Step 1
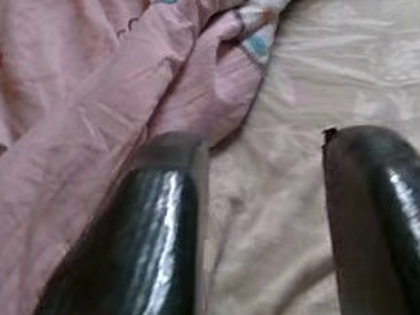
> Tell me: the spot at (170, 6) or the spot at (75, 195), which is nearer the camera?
spot at (75, 195)
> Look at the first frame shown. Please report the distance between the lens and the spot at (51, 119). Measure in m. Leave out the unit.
0.525
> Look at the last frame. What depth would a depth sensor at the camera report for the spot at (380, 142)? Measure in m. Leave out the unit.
0.083
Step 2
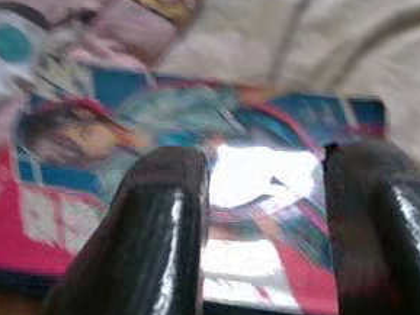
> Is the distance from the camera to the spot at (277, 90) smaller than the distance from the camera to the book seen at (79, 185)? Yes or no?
no
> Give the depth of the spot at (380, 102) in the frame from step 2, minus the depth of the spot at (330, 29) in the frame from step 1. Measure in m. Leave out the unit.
-0.372
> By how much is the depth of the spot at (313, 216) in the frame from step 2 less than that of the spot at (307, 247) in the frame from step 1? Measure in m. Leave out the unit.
0.190
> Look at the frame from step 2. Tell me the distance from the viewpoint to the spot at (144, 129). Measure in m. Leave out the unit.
0.329
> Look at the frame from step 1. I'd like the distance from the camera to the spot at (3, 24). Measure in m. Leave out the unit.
0.685
